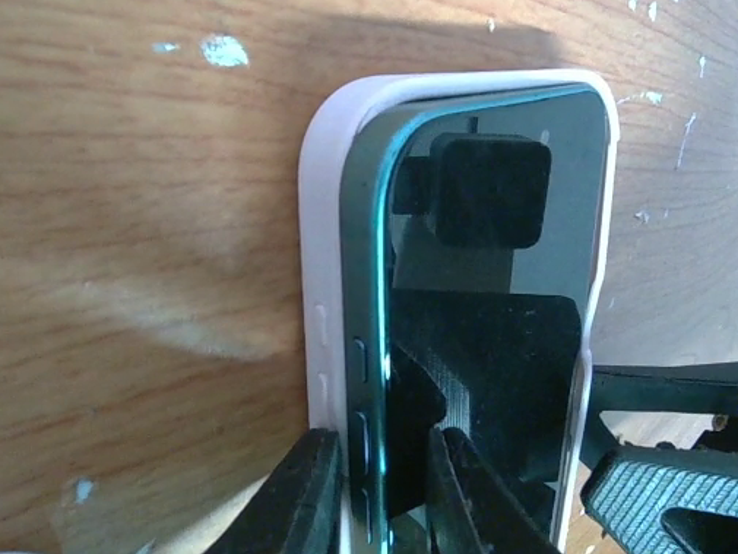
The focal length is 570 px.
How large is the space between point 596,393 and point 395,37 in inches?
4.28

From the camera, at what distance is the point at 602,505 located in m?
0.120

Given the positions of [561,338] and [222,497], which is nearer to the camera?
[222,497]

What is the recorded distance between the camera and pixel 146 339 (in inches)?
2.99

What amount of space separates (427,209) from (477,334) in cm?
2.8

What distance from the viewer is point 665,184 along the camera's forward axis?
18.4 centimetres

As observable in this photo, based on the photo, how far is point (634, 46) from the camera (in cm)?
14.4

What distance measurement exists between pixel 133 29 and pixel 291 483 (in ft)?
0.188

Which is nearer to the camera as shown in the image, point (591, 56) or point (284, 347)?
point (284, 347)

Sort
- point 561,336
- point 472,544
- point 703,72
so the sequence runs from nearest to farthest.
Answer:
1. point 472,544
2. point 561,336
3. point 703,72

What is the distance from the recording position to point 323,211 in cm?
8.2

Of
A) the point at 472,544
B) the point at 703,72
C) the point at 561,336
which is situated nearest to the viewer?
the point at 472,544

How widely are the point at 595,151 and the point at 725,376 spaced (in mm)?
83

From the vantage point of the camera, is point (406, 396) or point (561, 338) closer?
point (406, 396)

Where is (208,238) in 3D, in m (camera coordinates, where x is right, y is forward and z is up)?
(-0.022, 0.078, 0.005)

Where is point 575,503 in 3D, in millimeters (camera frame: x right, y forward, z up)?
(73, 204, -80)

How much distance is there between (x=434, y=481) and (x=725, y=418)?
12.4 cm

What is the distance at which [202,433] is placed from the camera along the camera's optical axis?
0.086 metres

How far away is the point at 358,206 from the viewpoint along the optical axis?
77mm

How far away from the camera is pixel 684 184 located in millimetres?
196

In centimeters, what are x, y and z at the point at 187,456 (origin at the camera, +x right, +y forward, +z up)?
(-2.7, 8.6, -2.7)

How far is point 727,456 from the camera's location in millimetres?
119
